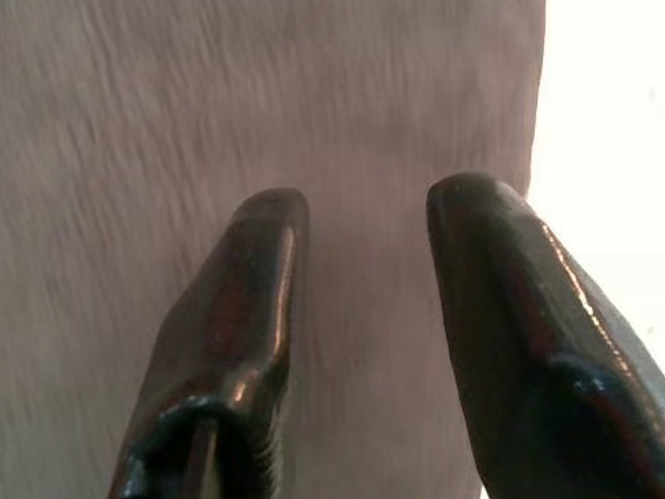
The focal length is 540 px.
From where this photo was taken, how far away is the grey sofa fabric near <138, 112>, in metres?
0.111 m
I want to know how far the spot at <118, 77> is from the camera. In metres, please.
0.111 m
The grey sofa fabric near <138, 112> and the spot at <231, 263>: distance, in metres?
0.061 m
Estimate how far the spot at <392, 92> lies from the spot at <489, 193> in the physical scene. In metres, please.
0.064 m
